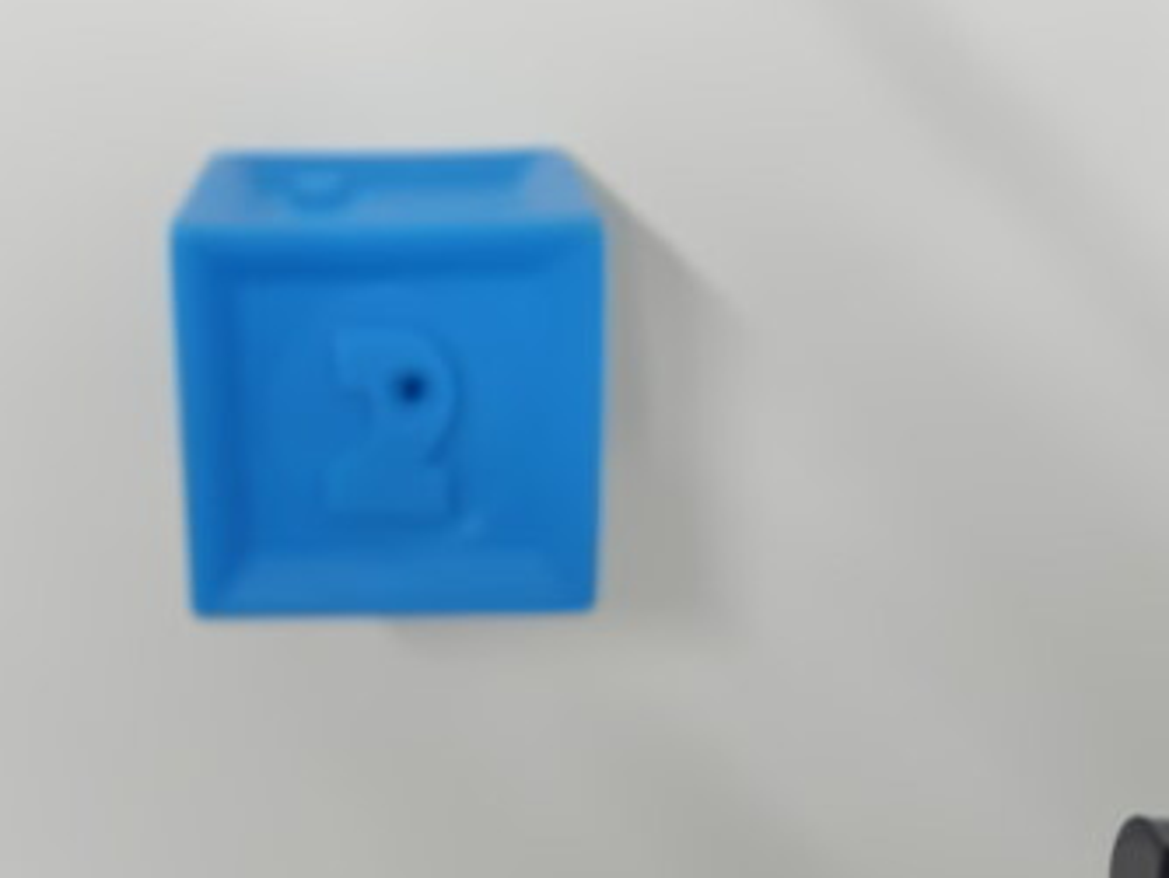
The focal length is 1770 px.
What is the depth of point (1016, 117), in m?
0.259
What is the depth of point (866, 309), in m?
0.267
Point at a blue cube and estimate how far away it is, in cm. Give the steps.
Pixel: (393, 313)
Opposite edges: (178, 386), (598, 381)
Size in pixels = √((598 − 178)² + (386 − 381)²) = 420 px
True size ≈ 5.2 cm
Distance from the camera = focal length × true size ÷ size in pixels = 1770 × 5.2 ÷ 420 = 21.9 cm
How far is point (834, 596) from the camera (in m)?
0.280
